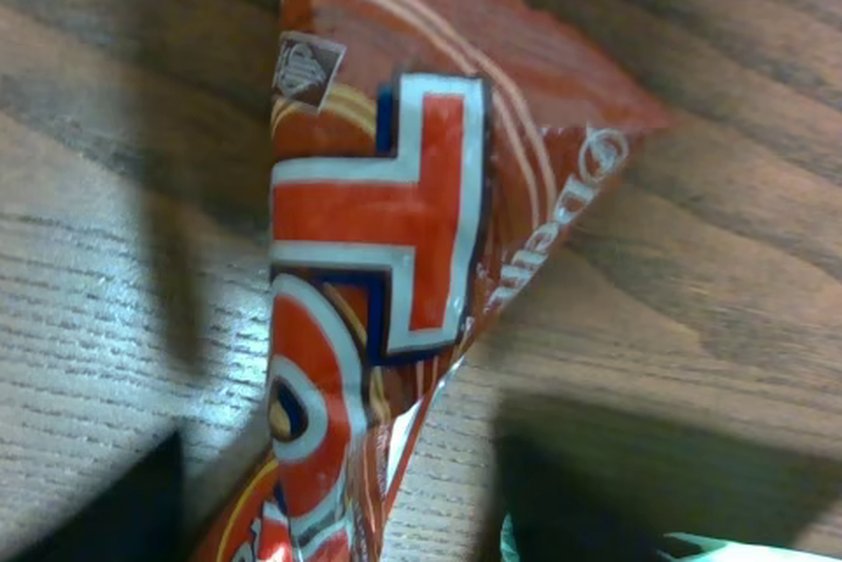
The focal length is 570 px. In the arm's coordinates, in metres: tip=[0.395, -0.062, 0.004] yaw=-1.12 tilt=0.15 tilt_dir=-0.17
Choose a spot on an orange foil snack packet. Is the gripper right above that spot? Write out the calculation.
Orange foil snack packet: pixel (461, 123)
Where the gripper would land: (332, 448)
Offset right in the picture ≈ 0.016 m
Offset up in the picture ≈ 0.054 m
Picture right, in the arm's axes = (cos(yaw), sin(yaw)) = (cos(-1.12), sin(-1.12)) = (0.436, -0.900)
Picture up, in the arm's axes = (-sin(yaw), cos(yaw)) = (0.900, 0.436)
Move = offset right × picture right + offset up × picture up = 0.016 × (0.436, -0.900) + 0.054 × (0.900, 0.436) = (0.056, 0.009) m
Goal = tip + move = (0.395, -0.062) + (0.056, 0.009) = (0.451, -0.053) m
Distance to move = √(0.056² + 0.009²) = 0.057 m
Lined up (within 0.02 m)? 0.057 ≥ 0.02, so no
